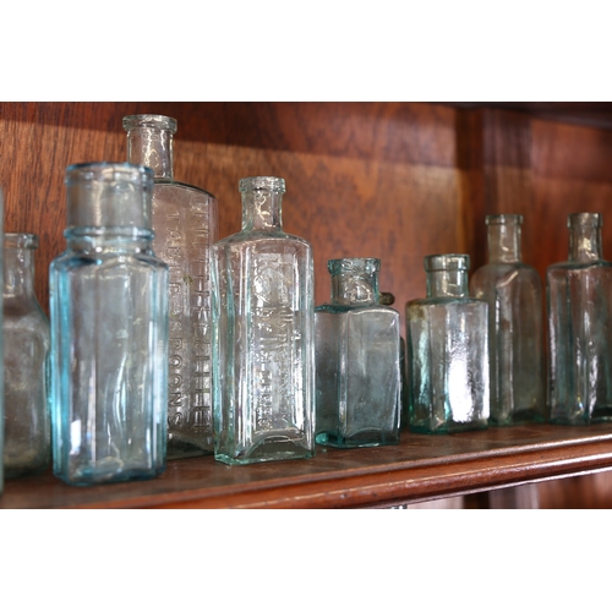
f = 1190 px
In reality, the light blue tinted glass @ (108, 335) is 5.4 centimetres wide.
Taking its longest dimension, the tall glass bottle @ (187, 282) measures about 18.0 centimetres.
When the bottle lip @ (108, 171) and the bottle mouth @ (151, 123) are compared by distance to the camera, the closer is the bottle lip.
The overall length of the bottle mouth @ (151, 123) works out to 2.9 centimetres.
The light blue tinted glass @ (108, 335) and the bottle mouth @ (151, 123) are 14.4 centimetres apart.
